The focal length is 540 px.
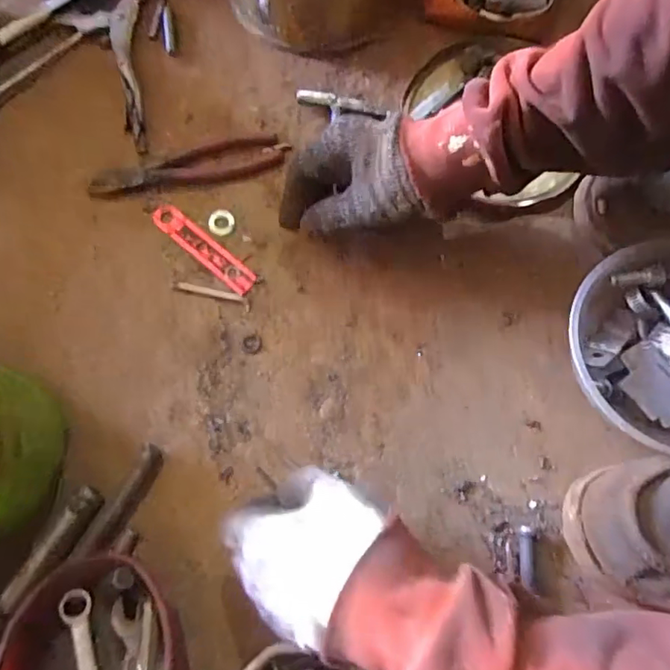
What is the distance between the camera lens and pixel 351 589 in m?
0.301

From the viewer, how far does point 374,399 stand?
0.461 meters

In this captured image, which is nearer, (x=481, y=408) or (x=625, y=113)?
(x=625, y=113)

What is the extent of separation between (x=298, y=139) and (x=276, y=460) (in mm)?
302

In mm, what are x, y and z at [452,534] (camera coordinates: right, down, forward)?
(93, 159, 429)

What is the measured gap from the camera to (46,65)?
0.512 metres

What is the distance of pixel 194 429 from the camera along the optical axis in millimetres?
448

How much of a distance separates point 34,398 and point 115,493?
11.1cm

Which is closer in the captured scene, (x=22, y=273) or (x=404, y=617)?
(x=404, y=617)

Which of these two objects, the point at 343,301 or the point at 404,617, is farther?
the point at 343,301

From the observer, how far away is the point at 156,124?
1.677 ft

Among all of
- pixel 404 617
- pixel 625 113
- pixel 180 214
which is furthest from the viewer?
pixel 180 214

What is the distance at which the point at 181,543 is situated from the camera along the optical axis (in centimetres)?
41.3

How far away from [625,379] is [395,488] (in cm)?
20.1

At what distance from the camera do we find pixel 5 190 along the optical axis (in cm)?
48.8

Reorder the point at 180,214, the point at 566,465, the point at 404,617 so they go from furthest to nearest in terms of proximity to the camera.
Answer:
the point at 180,214 → the point at 566,465 → the point at 404,617

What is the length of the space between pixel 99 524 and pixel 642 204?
51.1 centimetres

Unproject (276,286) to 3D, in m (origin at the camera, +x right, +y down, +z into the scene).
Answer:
(-0.052, -0.043, 0.478)

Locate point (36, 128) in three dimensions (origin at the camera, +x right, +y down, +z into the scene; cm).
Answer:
(-27.7, -19.1, 50.1)

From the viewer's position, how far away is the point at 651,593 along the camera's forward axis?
374 mm

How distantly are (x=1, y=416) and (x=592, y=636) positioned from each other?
447 mm

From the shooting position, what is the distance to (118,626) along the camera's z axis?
37.7 centimetres

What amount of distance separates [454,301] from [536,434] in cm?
13.4
